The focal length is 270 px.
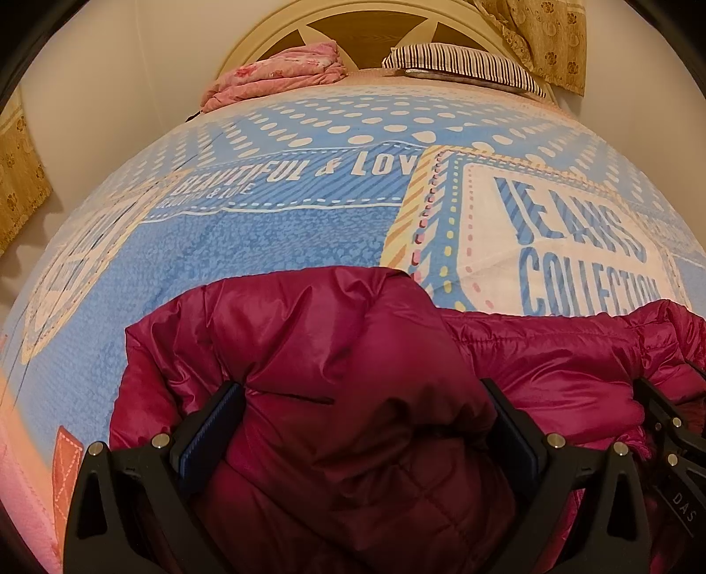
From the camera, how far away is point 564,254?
0.487 ft

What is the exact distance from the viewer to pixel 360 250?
157mm

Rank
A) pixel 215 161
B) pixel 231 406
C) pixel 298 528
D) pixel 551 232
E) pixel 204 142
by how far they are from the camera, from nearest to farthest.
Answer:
pixel 298 528 → pixel 231 406 → pixel 551 232 → pixel 215 161 → pixel 204 142

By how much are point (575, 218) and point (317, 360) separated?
0.811 feet

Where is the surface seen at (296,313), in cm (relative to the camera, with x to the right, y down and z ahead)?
(-2.1, 0.3, 9.3)

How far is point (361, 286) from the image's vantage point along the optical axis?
96mm

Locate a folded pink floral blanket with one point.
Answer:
(282, 71)

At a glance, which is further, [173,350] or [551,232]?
[551,232]

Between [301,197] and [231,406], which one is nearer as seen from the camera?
[231,406]

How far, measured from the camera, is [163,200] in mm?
246

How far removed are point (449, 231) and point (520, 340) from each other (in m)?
0.091

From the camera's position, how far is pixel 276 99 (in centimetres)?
58.1

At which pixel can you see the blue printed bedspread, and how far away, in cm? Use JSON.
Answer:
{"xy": [274, 247], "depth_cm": 16.6}

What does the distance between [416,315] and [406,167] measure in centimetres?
18.9

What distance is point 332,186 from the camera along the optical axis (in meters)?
0.208

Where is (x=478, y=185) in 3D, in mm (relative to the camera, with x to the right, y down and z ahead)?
(106, -101, 200)

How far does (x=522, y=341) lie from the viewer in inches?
3.82

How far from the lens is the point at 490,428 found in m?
0.076

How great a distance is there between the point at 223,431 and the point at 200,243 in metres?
0.150
